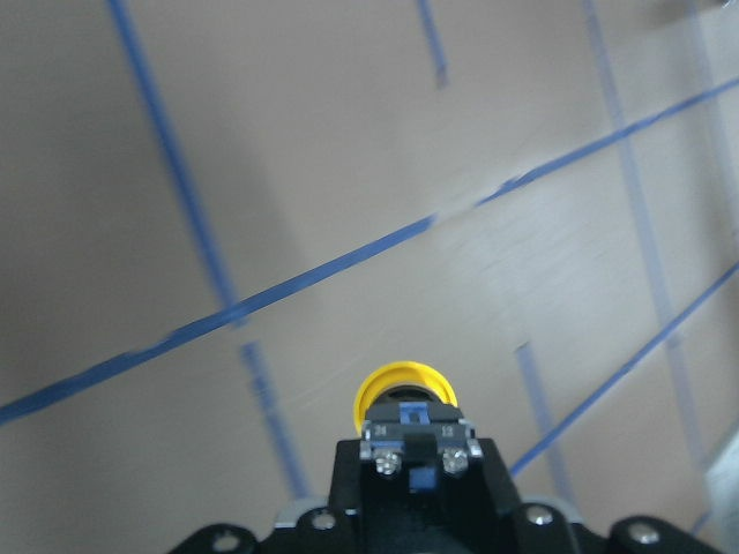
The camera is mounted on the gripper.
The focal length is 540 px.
Query: By how much does the camera's distance to the point at (540, 429) exceed its distance to the point at (60, 130), in millimetres?
Result: The gap is 213 mm.
Query: Estimate the real-world distance between the point at (722, 499) and the point at (60, 130). Use millimetres.
Result: About 851 mm apart.
Query: How much distance separates the camera from the point at (590, 458), in millimetres?
Result: Close to 557 mm.
Query: Determine whether the point at (349, 212) or the point at (722, 499) is closer to the camera.
Result: The point at (349, 212), it seems.
Query: From where this photo was taken, how far away is the point at (619, 480), in millimetres?
Result: About 584 mm from the camera.
Query: What's the camera's distance to the point at (389, 159), in millimetres?
Result: Maybe 432 mm.
